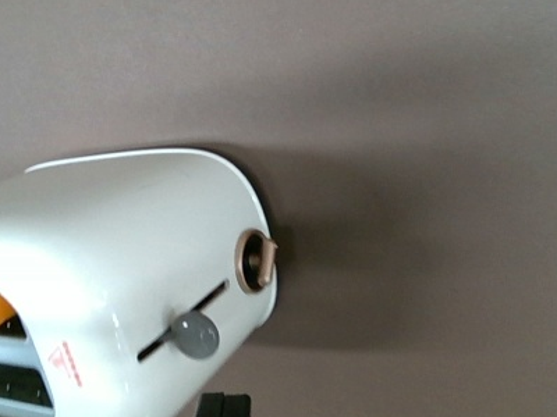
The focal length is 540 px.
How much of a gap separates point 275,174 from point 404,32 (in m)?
0.114

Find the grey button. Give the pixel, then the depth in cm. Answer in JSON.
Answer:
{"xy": [195, 337], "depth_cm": 24.5}

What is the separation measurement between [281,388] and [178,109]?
0.219 m

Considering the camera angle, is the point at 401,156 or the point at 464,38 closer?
the point at 464,38

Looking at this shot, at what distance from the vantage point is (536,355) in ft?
1.024

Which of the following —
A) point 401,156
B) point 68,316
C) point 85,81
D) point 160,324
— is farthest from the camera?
point 85,81

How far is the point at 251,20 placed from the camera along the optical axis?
0.316 meters

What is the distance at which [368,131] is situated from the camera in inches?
12.18

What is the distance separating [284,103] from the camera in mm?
325

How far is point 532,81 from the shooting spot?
0.268 m

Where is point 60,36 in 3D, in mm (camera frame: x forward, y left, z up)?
(377, 153, 121)

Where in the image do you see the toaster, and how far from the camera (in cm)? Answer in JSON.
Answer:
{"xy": [113, 271], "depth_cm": 23.3}

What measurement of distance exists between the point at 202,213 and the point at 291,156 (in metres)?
0.072

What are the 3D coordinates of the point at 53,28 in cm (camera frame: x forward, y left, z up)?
(37.6, 15.8, 12.7)

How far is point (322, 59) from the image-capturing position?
30.7 cm

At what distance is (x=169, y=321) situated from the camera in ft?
0.822

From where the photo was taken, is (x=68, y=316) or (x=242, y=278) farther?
(x=242, y=278)

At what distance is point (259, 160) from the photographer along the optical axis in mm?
345

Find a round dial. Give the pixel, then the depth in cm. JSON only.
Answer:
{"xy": [258, 263], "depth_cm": 32.4}

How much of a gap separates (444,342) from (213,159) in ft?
0.607
